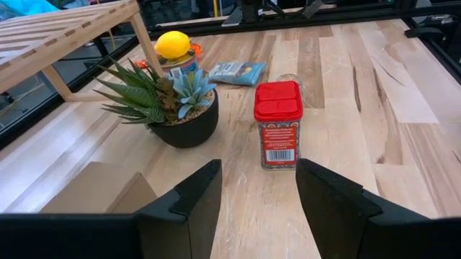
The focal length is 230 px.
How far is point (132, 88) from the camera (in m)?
0.275
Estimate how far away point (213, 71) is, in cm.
46.4
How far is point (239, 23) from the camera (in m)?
0.675
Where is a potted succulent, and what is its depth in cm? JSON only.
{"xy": [168, 103], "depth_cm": 26.9}
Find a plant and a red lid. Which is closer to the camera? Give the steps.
Plant: pixel (191, 86), depth ~ 27.2 cm
Red lid: pixel (277, 96), depth ~ 24.5 cm
Compare the depths: 24.5 < 27.2
Closer to the camera: red lid
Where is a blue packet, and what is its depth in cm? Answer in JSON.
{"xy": [235, 73], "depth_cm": 43.4}
